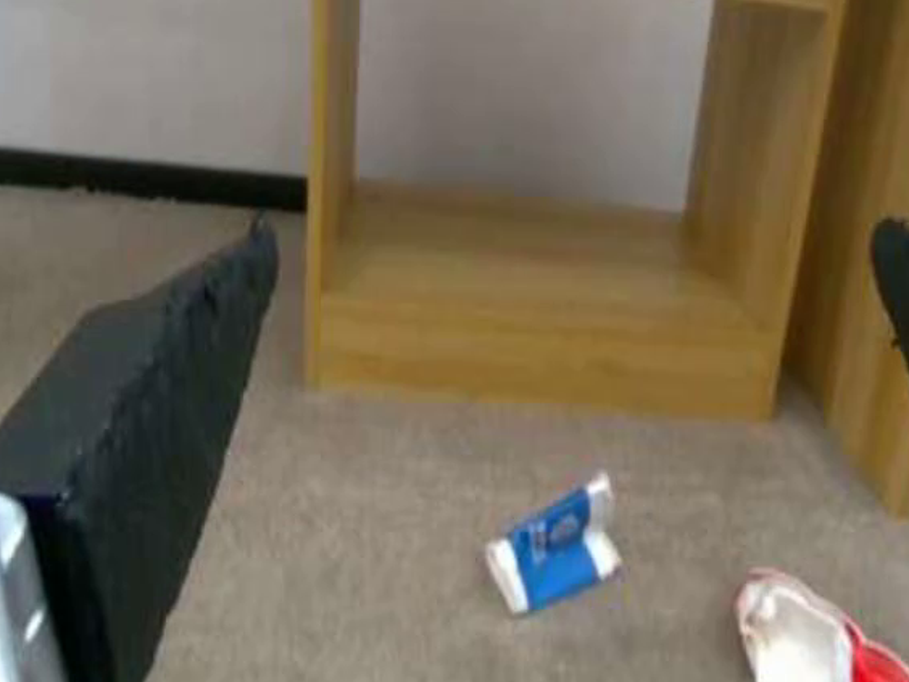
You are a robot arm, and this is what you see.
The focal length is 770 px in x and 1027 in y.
Looking at this picture, how long is the tube at [556, 544], in centimeters? Format: JSON Answer: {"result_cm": 11.3}
